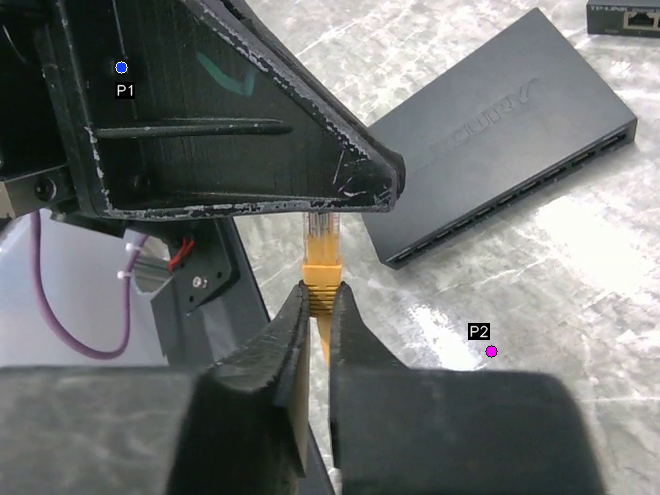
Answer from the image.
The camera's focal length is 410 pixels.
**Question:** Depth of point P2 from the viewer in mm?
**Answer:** 236 mm.

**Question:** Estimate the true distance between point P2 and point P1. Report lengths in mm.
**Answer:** 225 mm.

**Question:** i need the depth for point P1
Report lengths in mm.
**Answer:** 107 mm.

